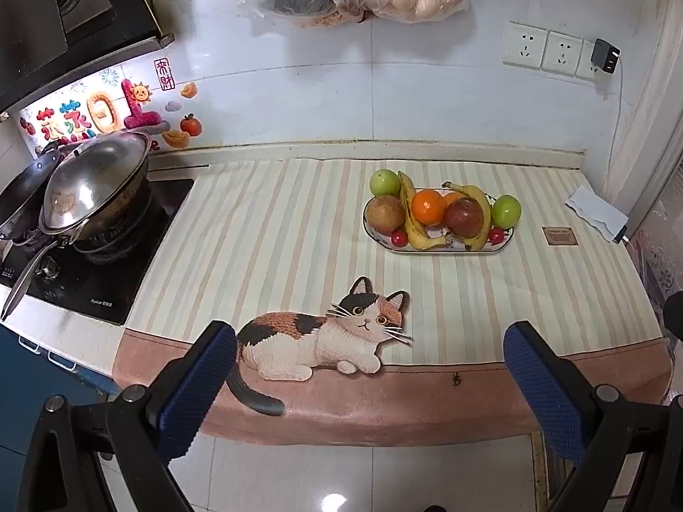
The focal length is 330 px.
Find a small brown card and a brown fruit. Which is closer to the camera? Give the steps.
Small brown card: pixel (558, 234), depth ~ 59.3 cm
Brown fruit: pixel (462, 220), depth ~ 50.5 cm
Depths: 50.5 < 59.3
Closer to the camera: brown fruit
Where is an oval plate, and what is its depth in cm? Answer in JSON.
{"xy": [456, 246], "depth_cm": 54.5}
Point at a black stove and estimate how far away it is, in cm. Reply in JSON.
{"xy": [117, 285], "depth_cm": 51.5}
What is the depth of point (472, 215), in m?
0.504
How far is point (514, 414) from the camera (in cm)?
37.8
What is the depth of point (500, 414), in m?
0.377
